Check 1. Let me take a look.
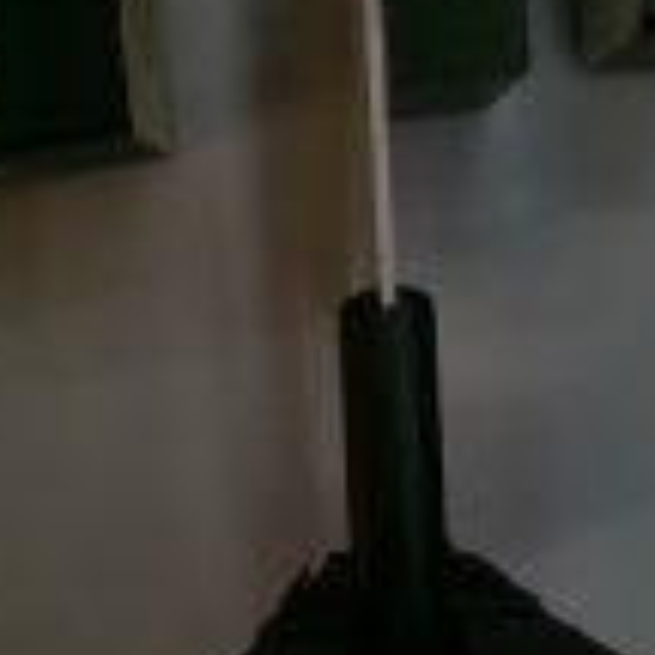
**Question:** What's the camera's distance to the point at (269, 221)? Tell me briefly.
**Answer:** About 181mm from the camera.

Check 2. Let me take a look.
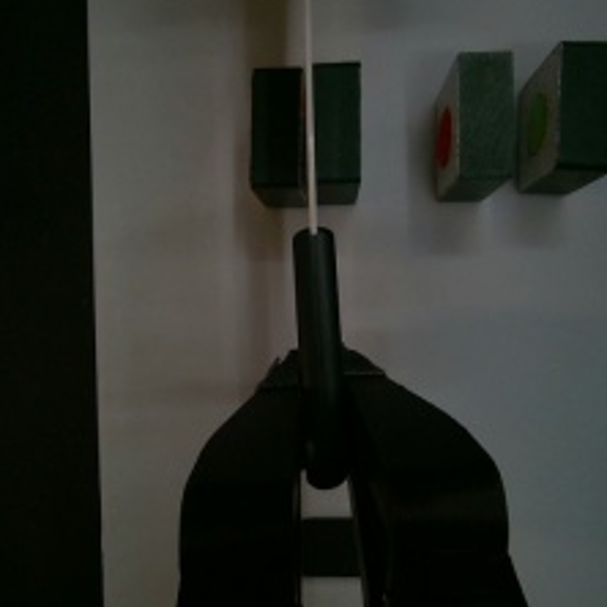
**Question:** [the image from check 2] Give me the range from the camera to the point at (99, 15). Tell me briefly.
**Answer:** 226mm from the camera.

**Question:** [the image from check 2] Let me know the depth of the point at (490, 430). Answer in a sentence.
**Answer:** I'd estimate 201mm.

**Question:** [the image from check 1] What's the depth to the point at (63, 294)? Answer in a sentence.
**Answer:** I'd say 181mm.

